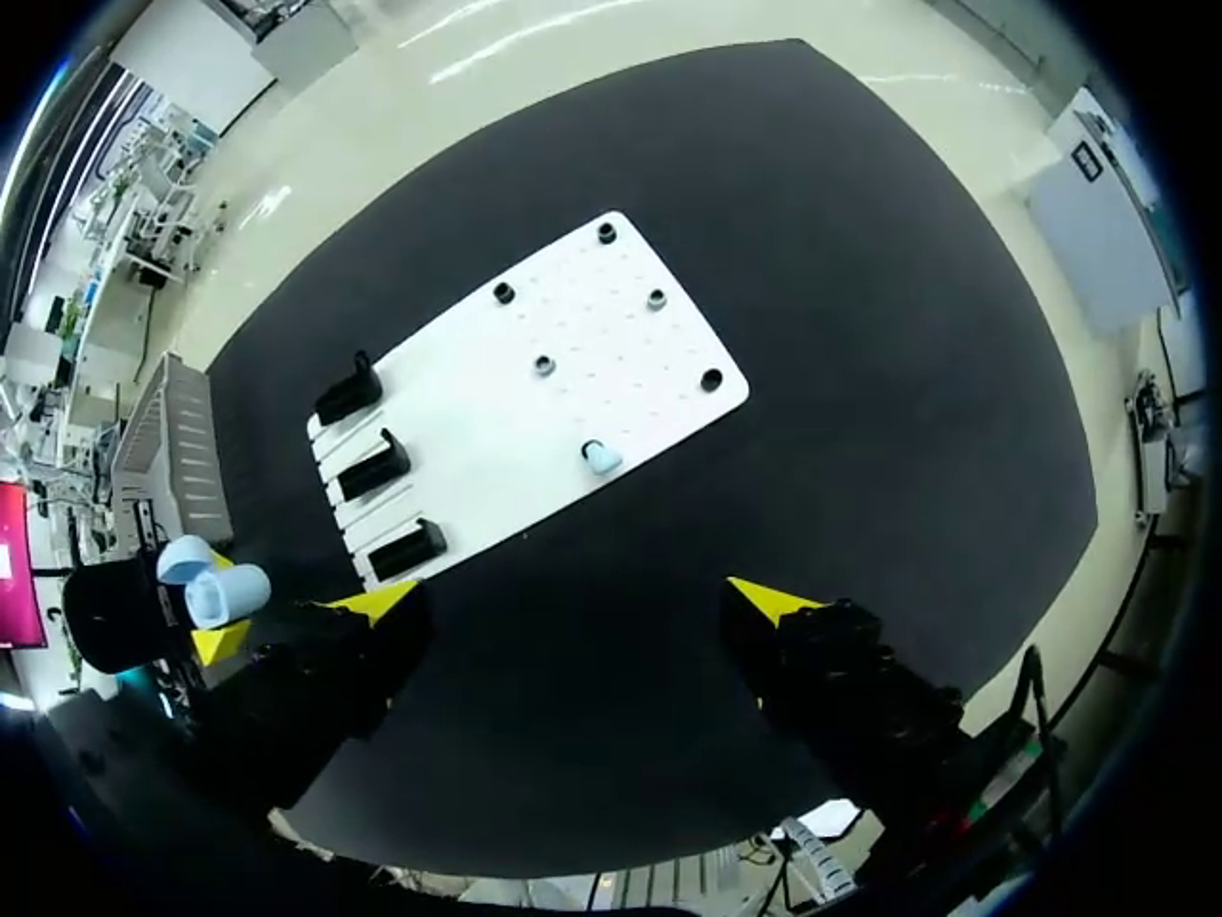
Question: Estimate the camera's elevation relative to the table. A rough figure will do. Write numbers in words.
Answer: Two hundred thirty-seven millimetres

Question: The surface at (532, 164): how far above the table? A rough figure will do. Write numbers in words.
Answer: Zero millimetres

